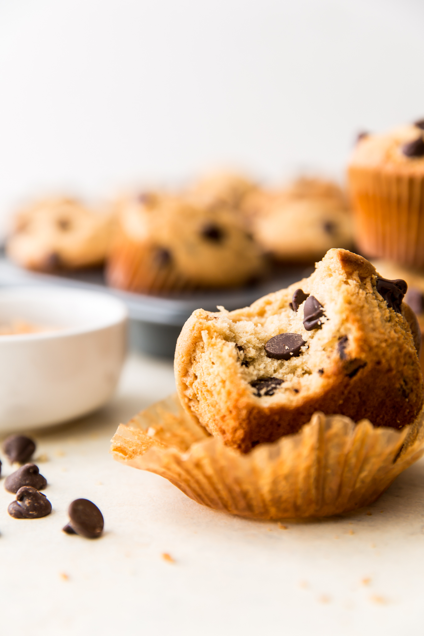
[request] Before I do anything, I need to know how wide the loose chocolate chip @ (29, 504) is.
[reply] 12 mm.
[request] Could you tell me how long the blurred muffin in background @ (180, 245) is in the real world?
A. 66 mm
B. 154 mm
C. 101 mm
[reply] A. 66 mm
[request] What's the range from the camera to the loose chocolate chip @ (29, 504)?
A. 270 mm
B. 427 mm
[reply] A. 270 mm
